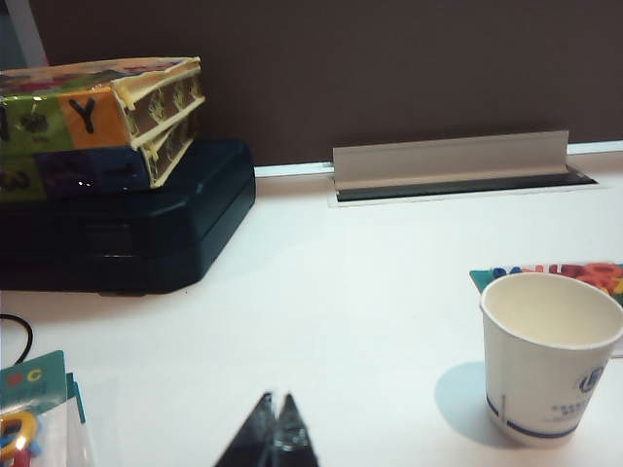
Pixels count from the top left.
The approach depth from the fingertips to the paper cup near (552, 326) is about 15.5 centimeters.
The sideways correction needed to align the end effector with the paper cup near (552, 326) is 15.5 centimeters right.
